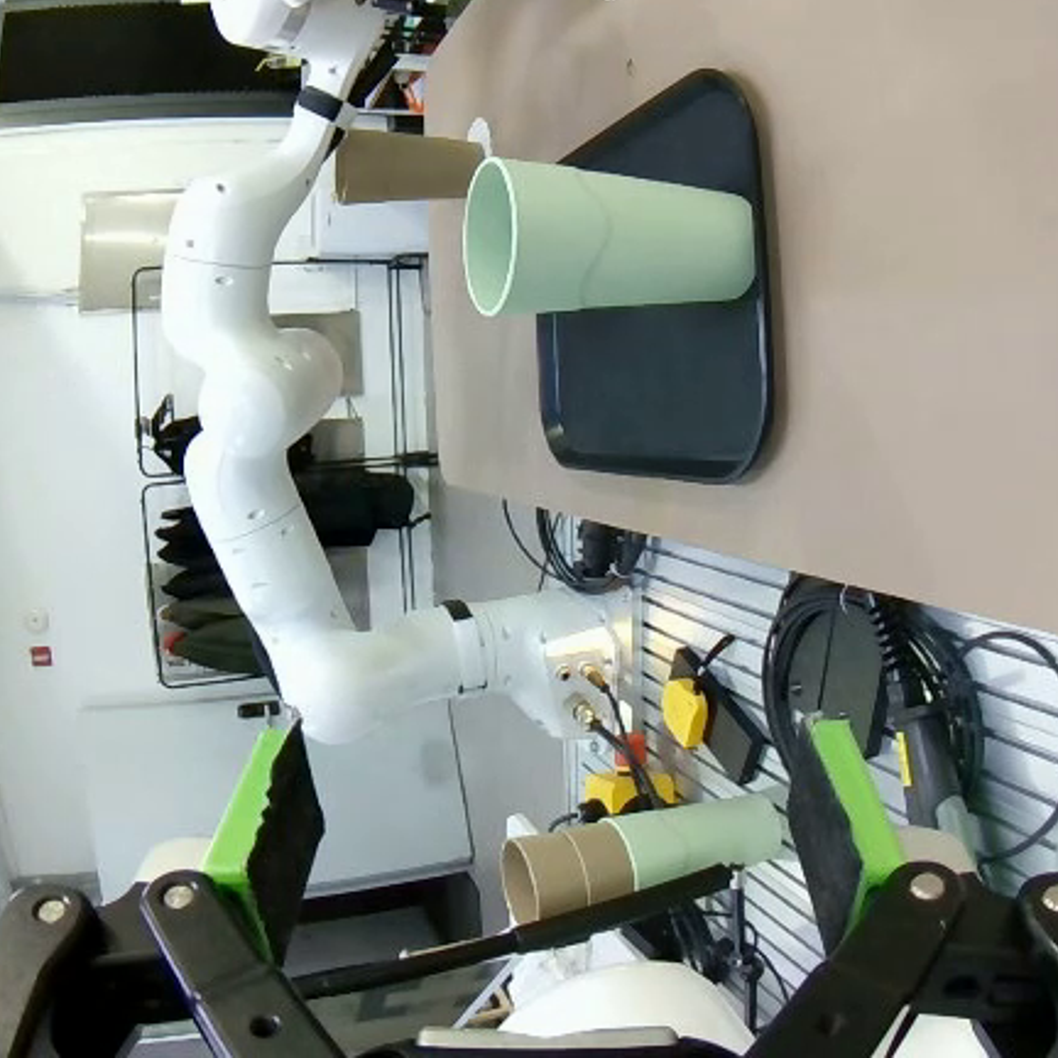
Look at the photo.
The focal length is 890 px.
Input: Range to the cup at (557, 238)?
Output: 440 millimetres
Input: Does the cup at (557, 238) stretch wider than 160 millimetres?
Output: No
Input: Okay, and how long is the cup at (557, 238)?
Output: 171 millimetres
